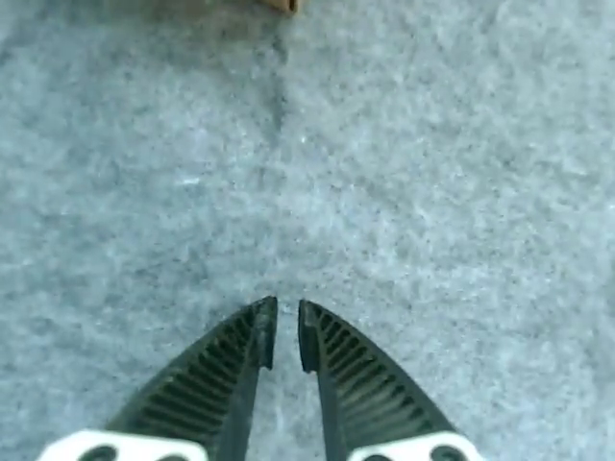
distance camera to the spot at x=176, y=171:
13.3cm
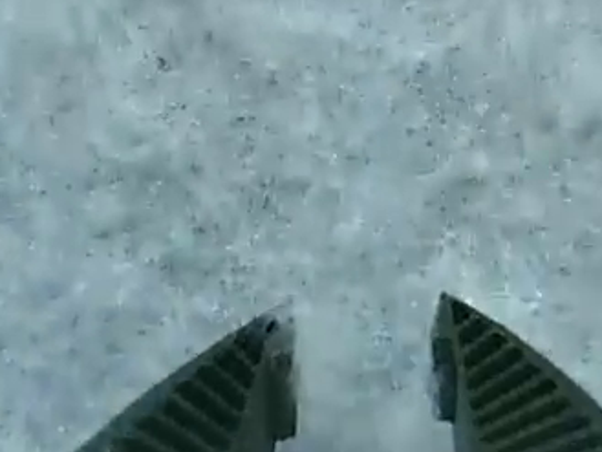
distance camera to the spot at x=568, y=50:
13.2cm
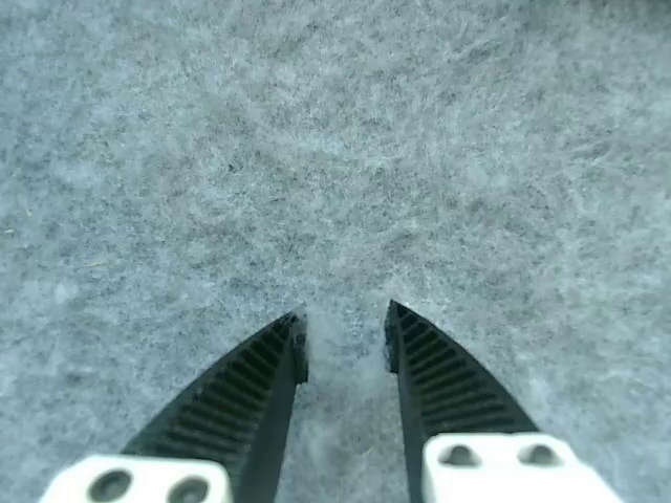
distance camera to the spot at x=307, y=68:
14.0cm
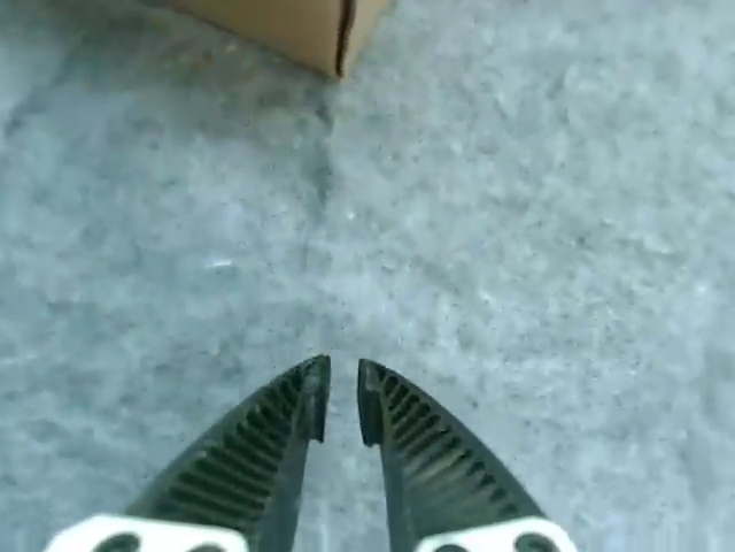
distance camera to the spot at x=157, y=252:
13.8cm
